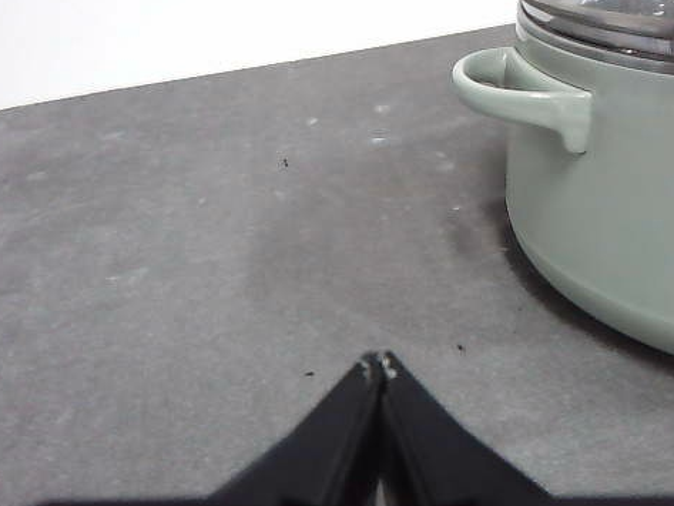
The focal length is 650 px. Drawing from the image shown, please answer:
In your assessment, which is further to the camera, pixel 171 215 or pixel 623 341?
pixel 171 215

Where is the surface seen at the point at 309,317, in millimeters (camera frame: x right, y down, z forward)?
(-14, 34, 347)

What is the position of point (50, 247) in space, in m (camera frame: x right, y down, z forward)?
(-0.195, -0.004, 0.458)

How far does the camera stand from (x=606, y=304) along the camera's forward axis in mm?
269

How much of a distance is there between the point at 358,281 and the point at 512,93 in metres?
0.156

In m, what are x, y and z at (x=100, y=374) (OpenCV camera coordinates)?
(-0.118, 0.061, 0.334)

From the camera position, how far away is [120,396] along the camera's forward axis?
0.318 meters

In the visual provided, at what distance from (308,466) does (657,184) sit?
0.629 feet

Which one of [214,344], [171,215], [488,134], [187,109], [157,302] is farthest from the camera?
[187,109]

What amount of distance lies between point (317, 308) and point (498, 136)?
0.777 feet

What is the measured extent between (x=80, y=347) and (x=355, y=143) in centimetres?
27.3

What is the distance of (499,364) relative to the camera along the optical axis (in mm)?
294

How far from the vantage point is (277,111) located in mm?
626

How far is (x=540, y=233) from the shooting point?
11.52 inches

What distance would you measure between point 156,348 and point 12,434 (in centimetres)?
7.3

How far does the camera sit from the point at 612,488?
233mm

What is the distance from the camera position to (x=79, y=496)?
0.891 feet

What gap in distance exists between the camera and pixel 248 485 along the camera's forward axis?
8.3 centimetres

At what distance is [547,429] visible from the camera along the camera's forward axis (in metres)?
0.260

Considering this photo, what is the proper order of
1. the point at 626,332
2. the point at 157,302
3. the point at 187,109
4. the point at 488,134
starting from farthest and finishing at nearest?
the point at 187,109, the point at 488,134, the point at 157,302, the point at 626,332

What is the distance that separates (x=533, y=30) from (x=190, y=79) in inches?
22.40

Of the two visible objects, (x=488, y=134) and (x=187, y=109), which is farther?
(x=187, y=109)

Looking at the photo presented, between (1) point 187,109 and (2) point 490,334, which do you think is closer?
(2) point 490,334
